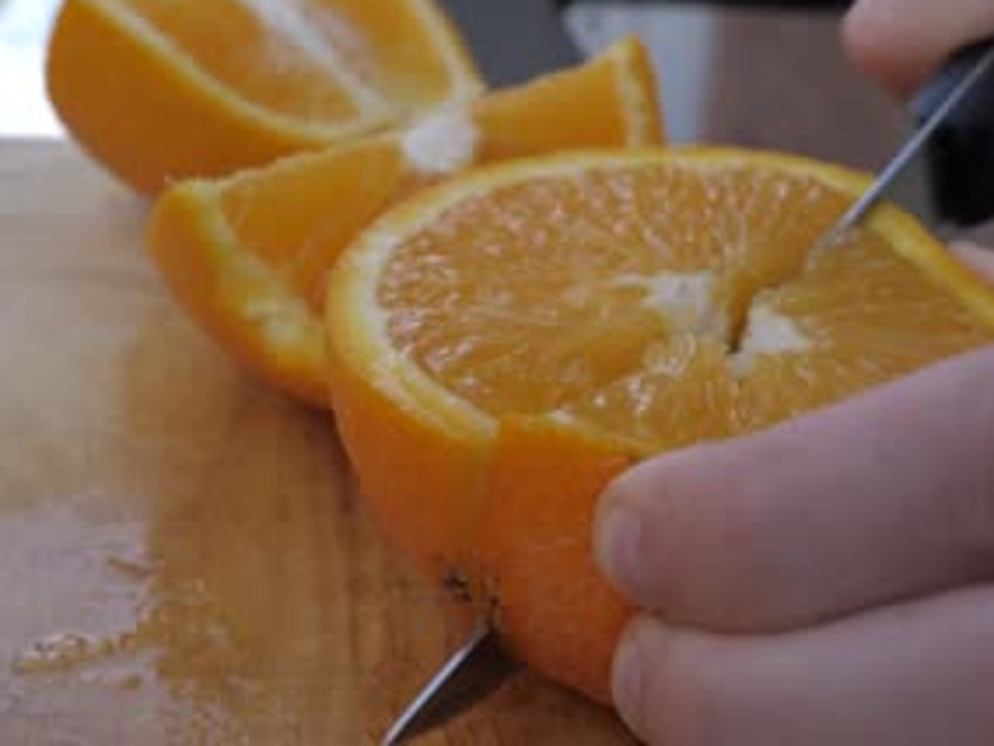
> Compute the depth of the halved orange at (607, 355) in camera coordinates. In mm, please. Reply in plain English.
I'd say 266 millimetres.
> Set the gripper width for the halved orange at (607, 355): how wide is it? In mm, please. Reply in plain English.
Best guess: 68 millimetres.
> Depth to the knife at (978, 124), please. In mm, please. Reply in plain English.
That's 291 millimetres.
